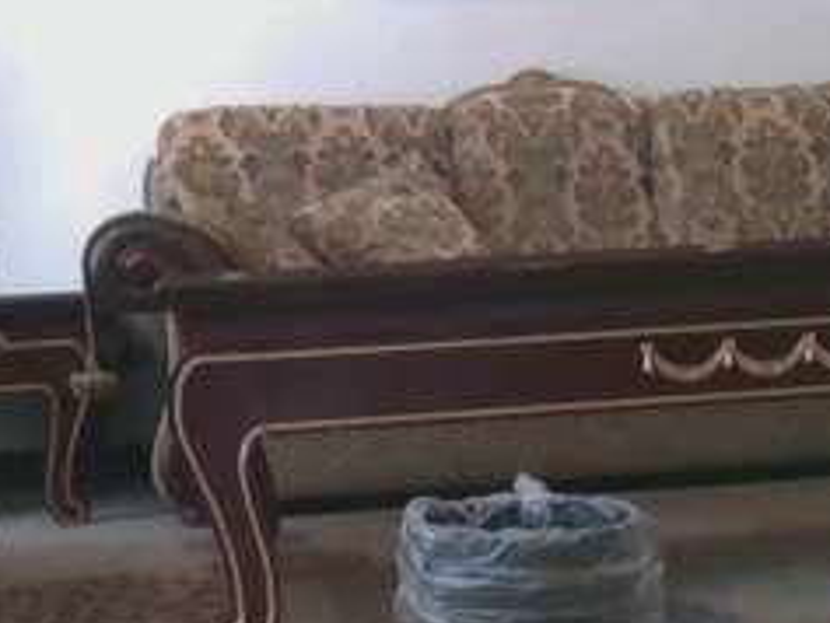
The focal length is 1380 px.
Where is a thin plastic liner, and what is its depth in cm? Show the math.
Pixel: (530, 572)
Edge pixels: (397, 567), (660, 567)
Apparent size = 660 - 397 = 263 px
Actual size ≈ 23.5 cm
Depth = focal length · actual size / apparent size = 1380 · 23.5 / 263 = 123.3 cm
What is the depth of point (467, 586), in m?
1.202
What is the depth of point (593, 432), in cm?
279.5
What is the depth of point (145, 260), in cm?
279.8
